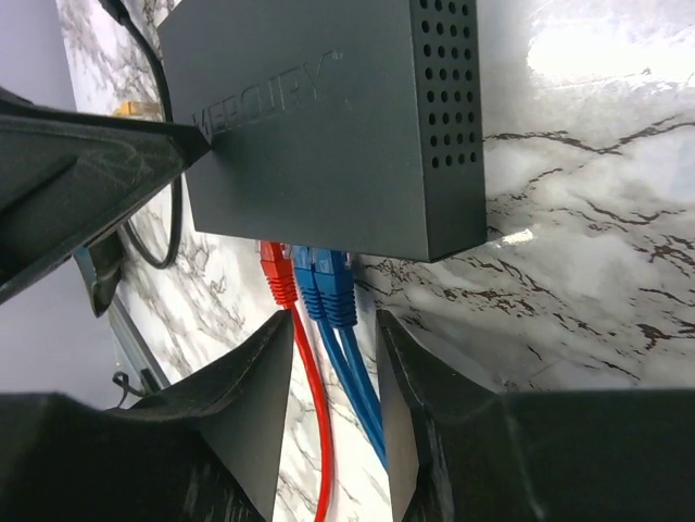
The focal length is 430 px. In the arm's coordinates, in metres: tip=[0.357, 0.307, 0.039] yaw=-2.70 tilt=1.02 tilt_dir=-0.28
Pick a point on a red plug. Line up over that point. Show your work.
Red plug: at (276, 265)
Where the gripper would land: (349, 314)
Error right in the image ≈ -0.048 m
Error up in the image ≈ 0.009 m
Image right, in the arm's axes = (cos(yaw), sin(yaw)) = (cos(-2.70), sin(-2.70)) = (-0.904, -0.427)
Image up, in the arm's axes = (-sin(yaw), cos(yaw)) = (0.427, -0.904)
Move = error right · image right + error up · image up = -0.048 · (-0.904, -0.427) + 0.009 · (0.427, -0.904) = (0.047, 0.012) m
Goal = tip + move = (0.357, 0.307) + (0.047, 0.012) = (0.404, 0.319) m
Distance to move = √(0.047² + 0.012²) = 0.049 m
Lined up already (within 0.02 m)? 0.049 ≥ 0.02, so no
